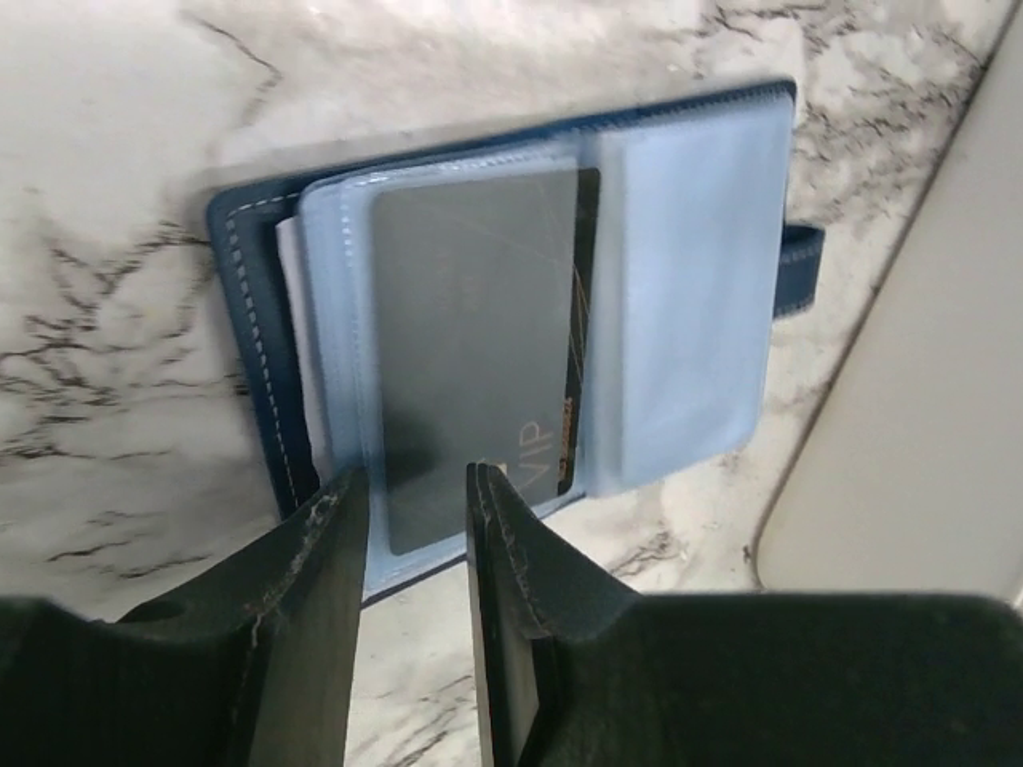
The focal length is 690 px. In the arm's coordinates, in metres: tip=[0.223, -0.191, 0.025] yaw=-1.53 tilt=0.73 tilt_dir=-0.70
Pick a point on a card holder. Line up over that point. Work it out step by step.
Card holder: at (704, 270)
Where the gripper would land: (407, 468)
Error right in the image ≈ 0.082 m
Error up in the image ≈ 0.038 m
Image right, in the arm's axes = (cos(yaw), sin(yaw)) = (cos(-1.53), sin(-1.53)) = (0.041, -0.999)
Image up, in the arm's axes = (-sin(yaw), cos(yaw)) = (0.999, 0.041)
Move = error right × image right + error up × image up = 0.082 × (0.041, -0.999) + 0.038 × (0.999, 0.041) = (0.041, -0.080) m
Goal = tip + move = (0.223, -0.191) + (0.041, -0.080) = (0.264, -0.271) m
Distance to move = √(0.041² + (-0.080)²) = 0.090 m
Already lined up (within 0.02 m)? 0.090 ≥ 0.02, so no
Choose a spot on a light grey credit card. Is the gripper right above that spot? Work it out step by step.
Light grey credit card: at (473, 238)
Where the gripper would land: (407, 468)
Error right in the image ≈ 0.015 m
Error up in the image ≈ 0.049 m
Image right, in the arm's axes = (cos(yaw), sin(yaw)) = (cos(-1.53), sin(-1.53)) = (0.041, -0.999)
Image up, in the arm's axes = (-sin(yaw), cos(yaw)) = (0.999, 0.041)
Move = error right × image right + error up × image up = 0.015 × (0.041, -0.999) + 0.049 × (0.999, 0.041) = (0.050, -0.013) m
Goal = tip + move = (0.223, -0.191) + (0.050, -0.013) = (0.273, -0.204) m
Distance to move = √(0.050² + (-0.013)²) = 0.052 m
Lined up (within 0.02 m)? 0.052 ≥ 0.02, so no
